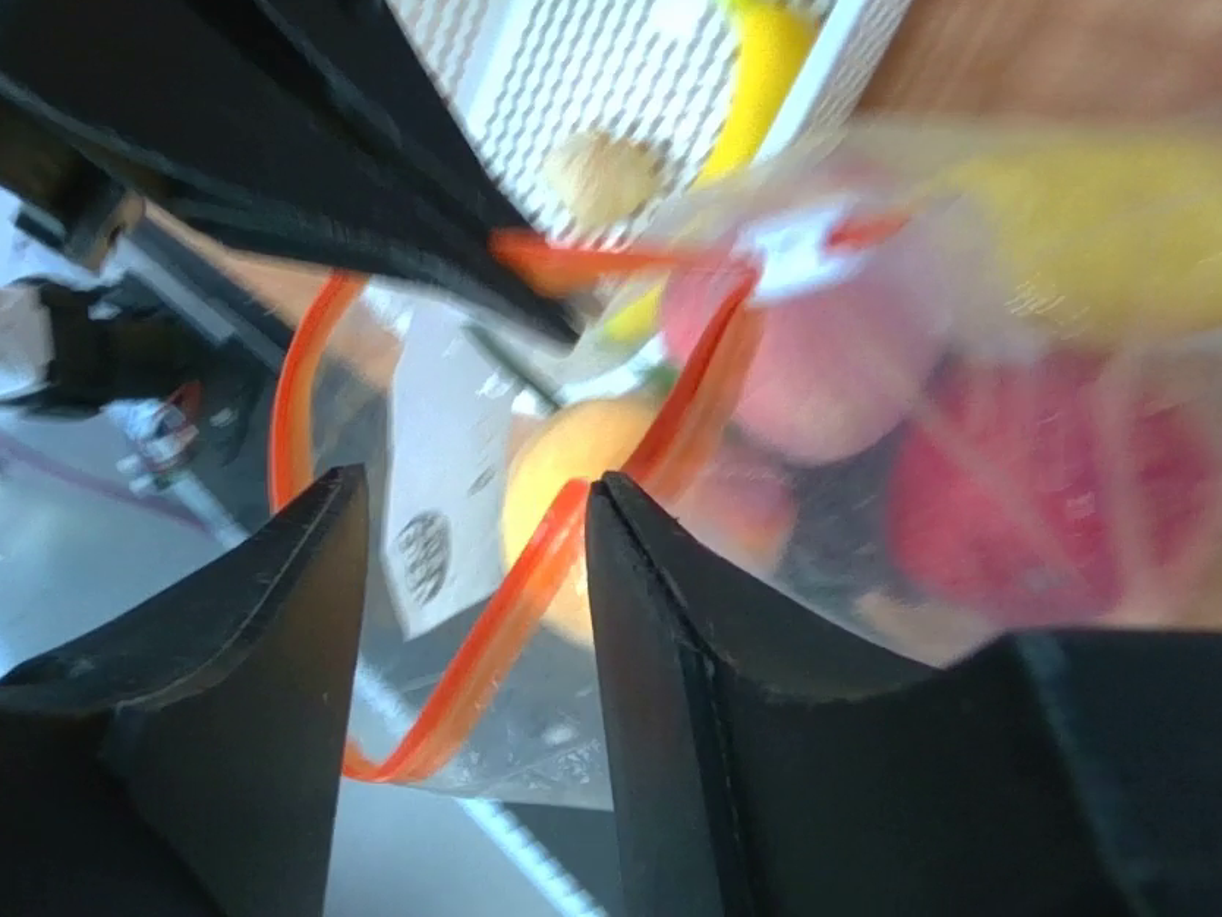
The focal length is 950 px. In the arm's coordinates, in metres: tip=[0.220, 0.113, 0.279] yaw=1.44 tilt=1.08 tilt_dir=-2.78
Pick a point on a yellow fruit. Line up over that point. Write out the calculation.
Yellow fruit: pixel (1172, 238)
Going straight down, the gripper lands at: (961, 435)
Gap right in the picture ≈ 0.067 m
Gap up in the picture ≈ 0.064 m
Picture right, in the arm's axes = (cos(yaw), sin(yaw)) = (cos(1.44), sin(1.44)) = (0.130, 0.991)
Picture up, in the arm's axes = (-sin(yaw), cos(yaw)) = (-0.991, 0.130)
Move = gap right × picture right + gap up × picture up = 0.067 × (0.130, 0.991) + 0.064 × (-0.991, 0.130) = (-0.055, 0.075) m
Target = tip + move = (0.220, 0.113) + (-0.055, 0.075) = (0.165, 0.188) m
Length of the move = √((-0.055)² + 0.075²) = 0.093 m
Lined up before the move (within 0.02 m)? 0.093 ≥ 0.02, so no
